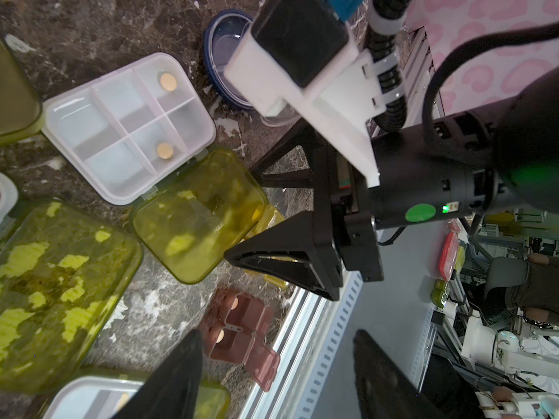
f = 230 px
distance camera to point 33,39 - 5in
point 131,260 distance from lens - 7in
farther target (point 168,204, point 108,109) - Point 168,204
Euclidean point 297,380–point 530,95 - 13in
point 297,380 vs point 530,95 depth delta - 8in
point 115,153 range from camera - 6in
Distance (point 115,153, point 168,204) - 2in
